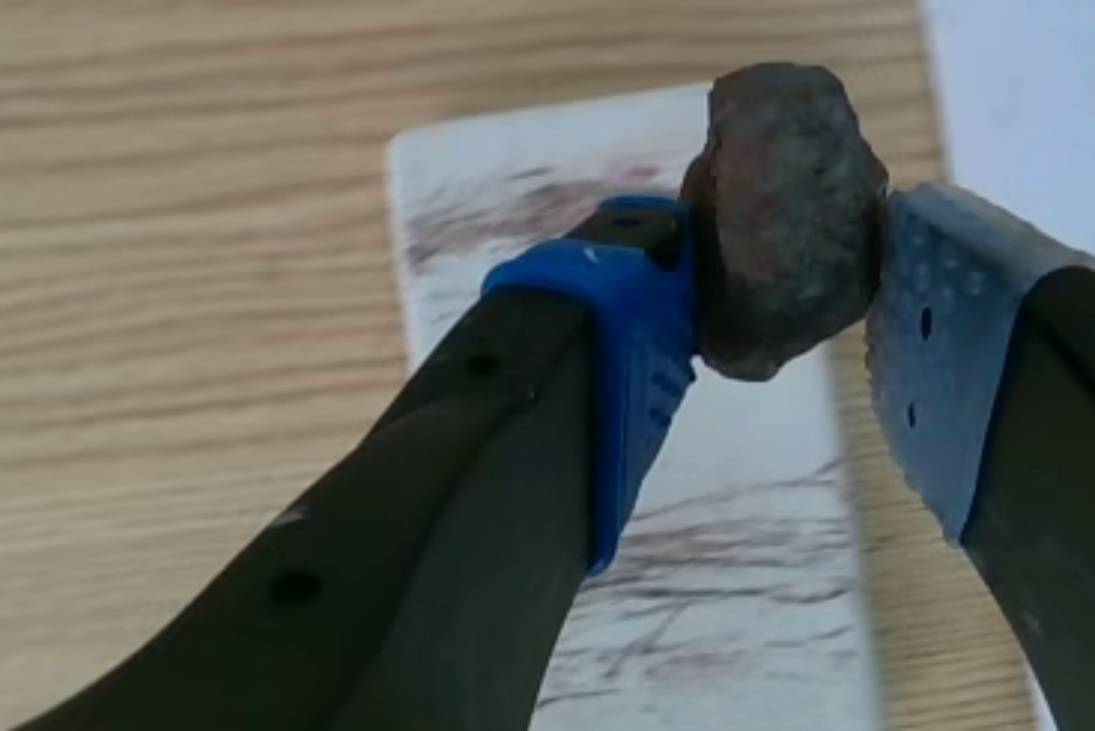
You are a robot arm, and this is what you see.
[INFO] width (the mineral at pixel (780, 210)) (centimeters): 2
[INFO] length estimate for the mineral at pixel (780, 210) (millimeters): 35
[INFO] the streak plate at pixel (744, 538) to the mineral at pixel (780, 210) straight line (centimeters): 6
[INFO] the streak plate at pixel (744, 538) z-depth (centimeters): 17
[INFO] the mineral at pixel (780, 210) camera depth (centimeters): 13
